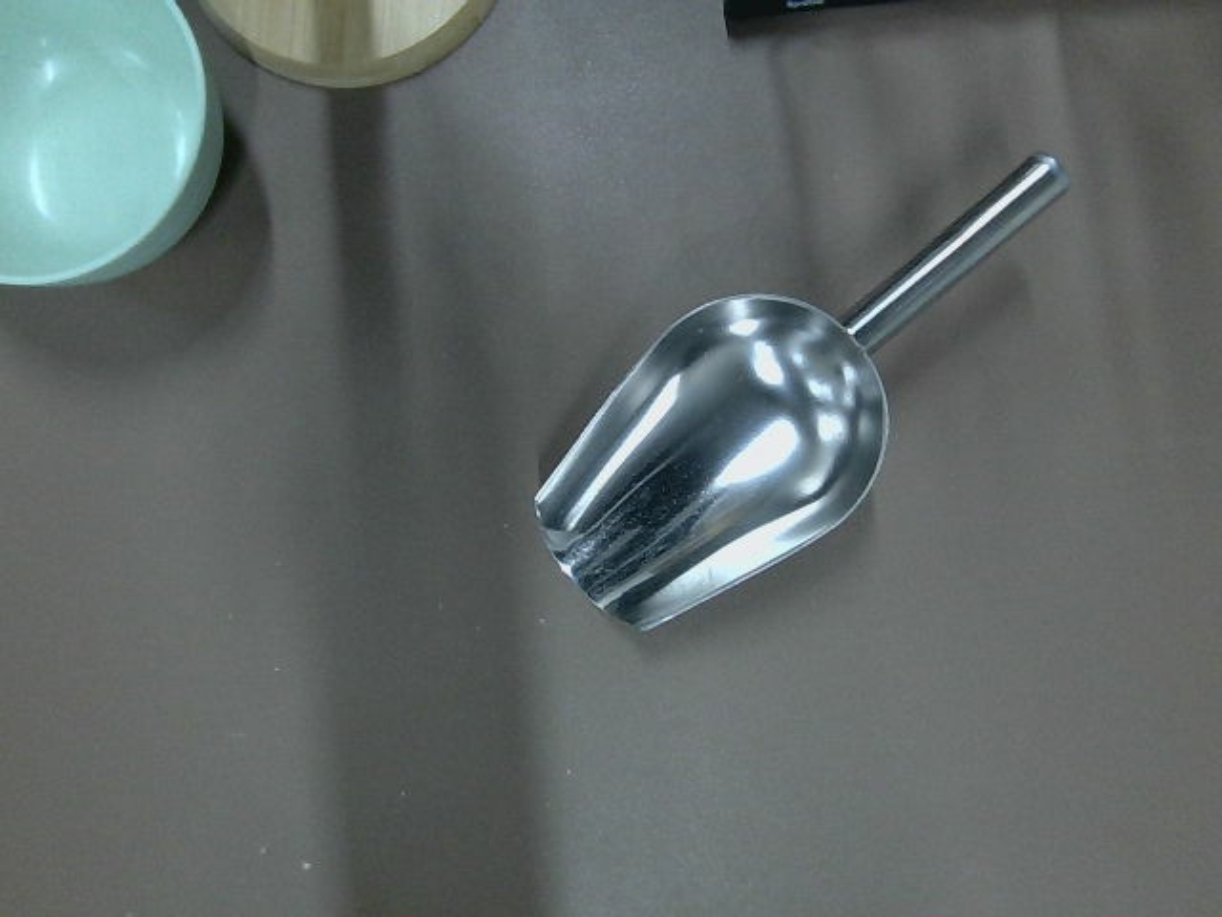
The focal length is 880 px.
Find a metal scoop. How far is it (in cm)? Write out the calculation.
Location: (736, 447)
Edges: (768, 294), (873, 476)
Size in the image = √((873 - 768)² + (476 - 294)²) = 210 px
True size ≈ 7.8 cm
Distance from the camera = focal length · true size / size in the image = 880 · 7.8 / 210 = 32.7 cm
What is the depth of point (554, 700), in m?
0.37
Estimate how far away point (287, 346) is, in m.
0.38
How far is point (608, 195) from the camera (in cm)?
37.6
